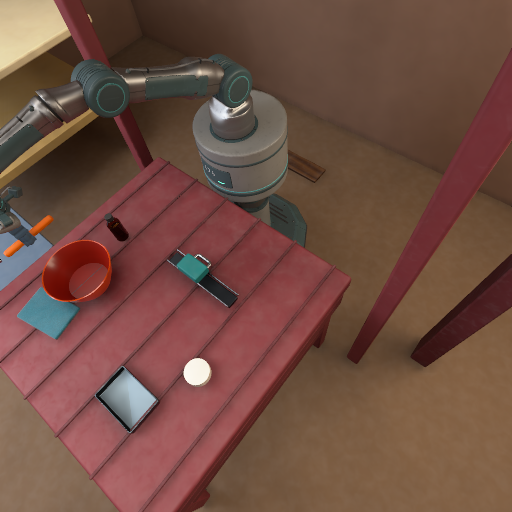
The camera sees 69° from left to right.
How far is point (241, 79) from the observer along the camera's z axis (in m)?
1.109

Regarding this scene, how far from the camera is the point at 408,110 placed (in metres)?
2.065

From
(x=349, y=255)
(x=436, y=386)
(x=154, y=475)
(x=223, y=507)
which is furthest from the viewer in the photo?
(x=349, y=255)

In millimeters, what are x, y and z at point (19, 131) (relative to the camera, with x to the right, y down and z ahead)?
(-520, -274, 813)

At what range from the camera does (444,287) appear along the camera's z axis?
187.9cm

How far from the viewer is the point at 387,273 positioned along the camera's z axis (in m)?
1.941

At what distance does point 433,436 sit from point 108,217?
1.564 meters

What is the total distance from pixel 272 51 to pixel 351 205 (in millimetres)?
1147

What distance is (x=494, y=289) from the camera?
102.6 centimetres

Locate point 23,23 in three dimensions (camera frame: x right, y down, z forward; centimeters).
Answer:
(-110.8, -110.8, 176.3)

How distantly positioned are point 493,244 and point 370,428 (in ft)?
3.869

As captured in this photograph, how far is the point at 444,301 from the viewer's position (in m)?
1.843

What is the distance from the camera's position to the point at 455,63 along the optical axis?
1.728m

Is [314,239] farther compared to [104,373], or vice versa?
[314,239]

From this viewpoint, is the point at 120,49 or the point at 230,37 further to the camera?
the point at 120,49

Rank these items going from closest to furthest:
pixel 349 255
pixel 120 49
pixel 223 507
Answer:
pixel 223 507
pixel 349 255
pixel 120 49

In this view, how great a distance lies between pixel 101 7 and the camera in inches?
111.22

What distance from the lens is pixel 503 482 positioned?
1465 mm

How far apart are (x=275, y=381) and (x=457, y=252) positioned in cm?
140.3

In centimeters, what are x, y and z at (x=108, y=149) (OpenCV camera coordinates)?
(-102.0, -73.7, 255.9)

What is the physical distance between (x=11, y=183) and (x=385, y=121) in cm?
244.7

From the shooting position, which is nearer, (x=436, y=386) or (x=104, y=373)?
(x=104, y=373)

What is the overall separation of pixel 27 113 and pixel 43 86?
1.756m
